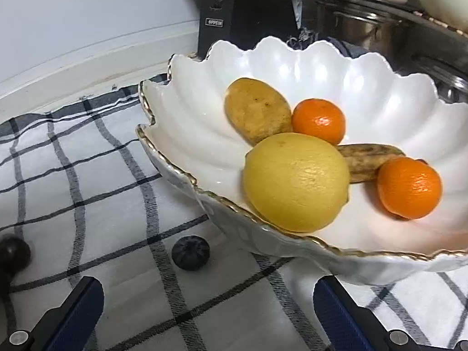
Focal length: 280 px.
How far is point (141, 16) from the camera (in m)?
0.374
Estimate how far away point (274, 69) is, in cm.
27.0
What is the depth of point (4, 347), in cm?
5.8
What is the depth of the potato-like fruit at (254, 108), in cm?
23.5
